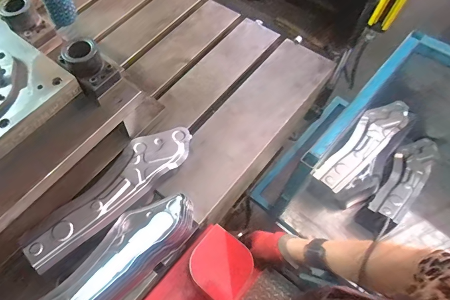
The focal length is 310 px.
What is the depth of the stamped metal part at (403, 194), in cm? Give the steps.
Opposite edges: (426, 137), (385, 215)
Physical size ≈ 31.5 cm
Apparent size = √((426 − 385)² + (215 − 137)²) = 88 px
Distance = focal length × physical size / apparent size = 310 × 31.5 / 88 = 111.0 cm
